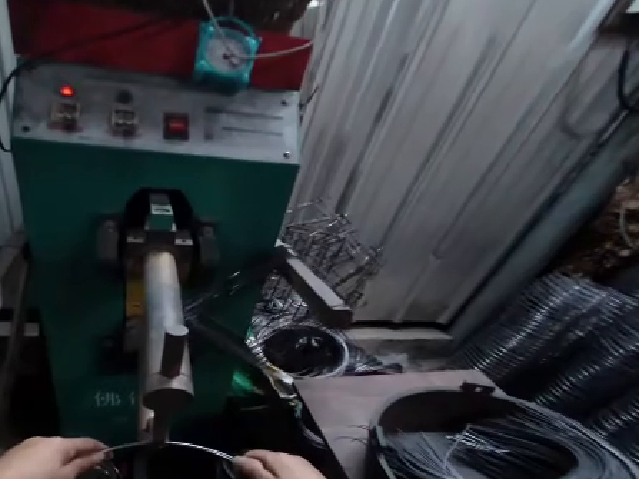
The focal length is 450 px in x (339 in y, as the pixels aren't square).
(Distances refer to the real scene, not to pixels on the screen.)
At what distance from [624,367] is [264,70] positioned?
4.749 ft

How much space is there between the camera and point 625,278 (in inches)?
68.86

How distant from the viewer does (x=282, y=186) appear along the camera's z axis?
662 millimetres

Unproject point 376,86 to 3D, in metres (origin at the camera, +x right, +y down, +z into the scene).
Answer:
(0.109, -0.442, 1.292)

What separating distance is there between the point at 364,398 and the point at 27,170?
2.473 ft

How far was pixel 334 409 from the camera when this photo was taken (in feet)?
2.57

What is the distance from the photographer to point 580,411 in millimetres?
1412

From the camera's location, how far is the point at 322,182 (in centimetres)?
138.4

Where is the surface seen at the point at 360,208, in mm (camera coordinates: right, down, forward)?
(107, -104, 1471)

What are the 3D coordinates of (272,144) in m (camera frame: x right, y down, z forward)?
(-0.065, -0.150, 0.643)

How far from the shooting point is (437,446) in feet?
2.26

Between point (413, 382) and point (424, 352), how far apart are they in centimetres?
102.4

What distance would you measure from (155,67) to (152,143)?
0.13 metres

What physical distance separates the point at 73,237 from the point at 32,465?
42.0cm

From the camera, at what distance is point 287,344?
1.30m

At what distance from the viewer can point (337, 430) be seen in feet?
2.35

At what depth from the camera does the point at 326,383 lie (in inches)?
34.58
